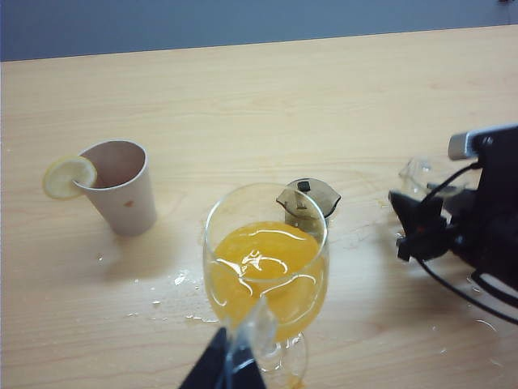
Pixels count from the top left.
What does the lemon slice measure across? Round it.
0.05 metres

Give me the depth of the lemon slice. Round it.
0.36 metres

